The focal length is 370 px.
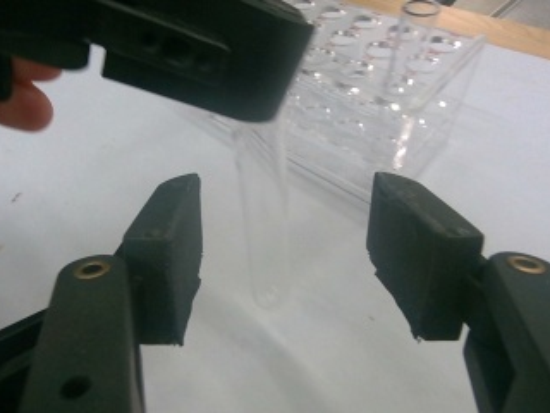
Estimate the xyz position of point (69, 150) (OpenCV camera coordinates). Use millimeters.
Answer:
(-152, -41, 268)

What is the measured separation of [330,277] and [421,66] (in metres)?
0.12

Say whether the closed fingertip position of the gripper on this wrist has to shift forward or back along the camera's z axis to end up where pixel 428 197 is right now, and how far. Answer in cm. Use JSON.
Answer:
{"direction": "back", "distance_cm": 2.0}

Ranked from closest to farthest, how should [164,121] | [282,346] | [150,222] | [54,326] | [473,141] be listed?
[54,326], [150,222], [282,346], [473,141], [164,121]

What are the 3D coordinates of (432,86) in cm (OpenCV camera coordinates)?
(7.4, -5.7, 17.9)

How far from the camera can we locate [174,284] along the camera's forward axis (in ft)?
0.25

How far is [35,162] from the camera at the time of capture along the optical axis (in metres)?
0.26

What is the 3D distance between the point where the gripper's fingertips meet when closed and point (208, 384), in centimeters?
9.5

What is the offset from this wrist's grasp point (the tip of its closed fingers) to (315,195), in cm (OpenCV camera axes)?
(2.1, -1.3, 12.1)

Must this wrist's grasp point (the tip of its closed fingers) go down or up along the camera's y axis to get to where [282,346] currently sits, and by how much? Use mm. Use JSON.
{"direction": "down", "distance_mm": 59}

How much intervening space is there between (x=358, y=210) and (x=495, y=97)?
0.16 m

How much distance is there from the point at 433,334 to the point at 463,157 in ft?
0.64

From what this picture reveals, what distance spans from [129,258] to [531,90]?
328mm

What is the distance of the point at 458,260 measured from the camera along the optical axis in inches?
3.06

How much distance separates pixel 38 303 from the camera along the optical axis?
191 millimetres

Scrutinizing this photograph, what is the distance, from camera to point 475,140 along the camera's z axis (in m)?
0.26

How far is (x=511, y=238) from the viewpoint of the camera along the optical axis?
0.682 feet

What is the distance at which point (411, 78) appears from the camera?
0.611 ft

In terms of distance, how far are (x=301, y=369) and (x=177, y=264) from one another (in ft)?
0.37

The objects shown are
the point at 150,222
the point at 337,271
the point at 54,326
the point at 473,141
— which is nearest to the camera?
the point at 54,326

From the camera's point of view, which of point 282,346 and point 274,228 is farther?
point 274,228

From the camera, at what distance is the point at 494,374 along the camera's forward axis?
0.07m

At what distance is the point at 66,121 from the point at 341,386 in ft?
0.91

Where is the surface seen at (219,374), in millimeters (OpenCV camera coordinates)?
(-25, 75, 167)

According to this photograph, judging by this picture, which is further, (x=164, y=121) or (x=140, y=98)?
(x=140, y=98)

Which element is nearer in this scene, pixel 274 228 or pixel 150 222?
pixel 150 222

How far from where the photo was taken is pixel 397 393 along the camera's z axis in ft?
0.53
